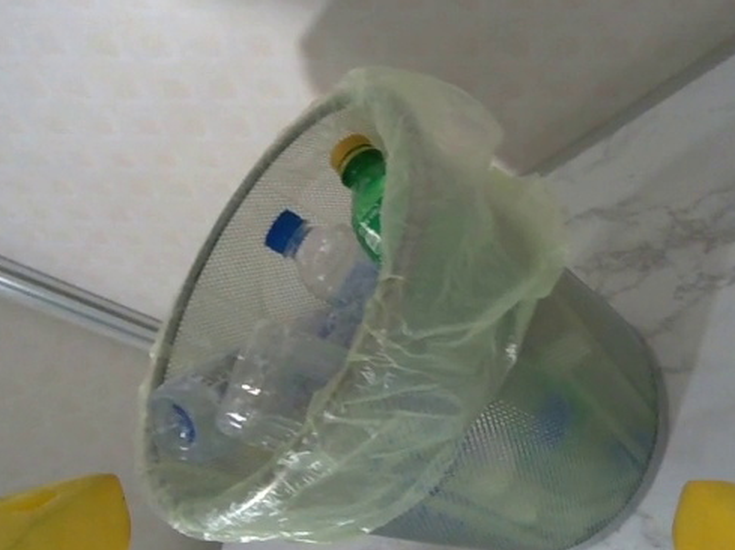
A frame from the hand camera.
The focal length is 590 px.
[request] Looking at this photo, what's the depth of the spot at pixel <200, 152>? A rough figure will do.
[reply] 26 inches from the camera.
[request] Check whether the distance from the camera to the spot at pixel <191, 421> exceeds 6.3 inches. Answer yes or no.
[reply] Yes
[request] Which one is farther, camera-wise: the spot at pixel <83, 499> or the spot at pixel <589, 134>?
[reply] The spot at pixel <589, 134> is further away.
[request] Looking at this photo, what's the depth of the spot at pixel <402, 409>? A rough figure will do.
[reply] The spot at pixel <402, 409> sits about 10 inches away.
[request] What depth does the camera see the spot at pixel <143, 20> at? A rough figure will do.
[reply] It's roughly 21 inches from the lens.
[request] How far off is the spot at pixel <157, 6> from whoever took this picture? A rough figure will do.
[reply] Roughly 21 inches.
